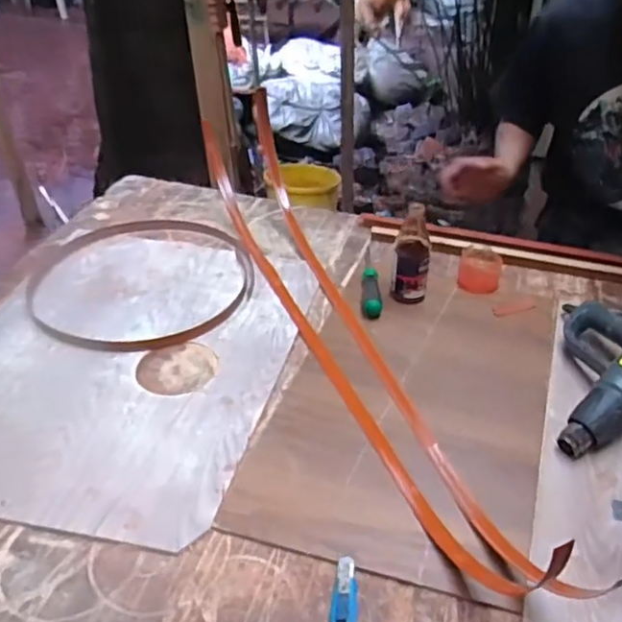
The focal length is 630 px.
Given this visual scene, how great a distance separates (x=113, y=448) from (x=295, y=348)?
11.76 inches

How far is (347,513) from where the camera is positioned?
748mm

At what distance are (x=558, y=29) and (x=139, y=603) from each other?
3.679ft

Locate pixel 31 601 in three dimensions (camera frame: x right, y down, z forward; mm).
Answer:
(-295, 311, 686)

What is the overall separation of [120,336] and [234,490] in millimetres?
358

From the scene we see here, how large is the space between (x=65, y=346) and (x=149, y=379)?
0.518 feet

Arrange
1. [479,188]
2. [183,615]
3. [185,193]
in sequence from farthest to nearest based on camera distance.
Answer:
[185,193], [479,188], [183,615]

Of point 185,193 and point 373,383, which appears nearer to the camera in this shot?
point 373,383

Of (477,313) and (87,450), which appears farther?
(477,313)

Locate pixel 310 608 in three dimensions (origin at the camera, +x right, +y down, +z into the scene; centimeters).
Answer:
(0.0, 32.1, 65.9)

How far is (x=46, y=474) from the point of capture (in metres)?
0.807

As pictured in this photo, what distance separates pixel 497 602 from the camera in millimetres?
639

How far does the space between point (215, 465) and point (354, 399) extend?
211 millimetres

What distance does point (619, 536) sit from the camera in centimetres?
68.6

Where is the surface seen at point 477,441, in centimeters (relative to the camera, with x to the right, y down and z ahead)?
(22.5, 17.7, 81.9)

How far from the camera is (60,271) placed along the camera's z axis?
3.790 feet

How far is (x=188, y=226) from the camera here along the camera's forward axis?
1282 millimetres

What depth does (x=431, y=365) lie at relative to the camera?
36.35 inches

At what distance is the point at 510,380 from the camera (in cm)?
90.3

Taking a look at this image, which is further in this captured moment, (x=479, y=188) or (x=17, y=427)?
(x=479, y=188)

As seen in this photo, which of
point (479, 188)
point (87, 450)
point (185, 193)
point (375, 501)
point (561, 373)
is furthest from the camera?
point (185, 193)

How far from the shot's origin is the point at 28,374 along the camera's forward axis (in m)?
0.953

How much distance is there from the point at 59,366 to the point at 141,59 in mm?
1766
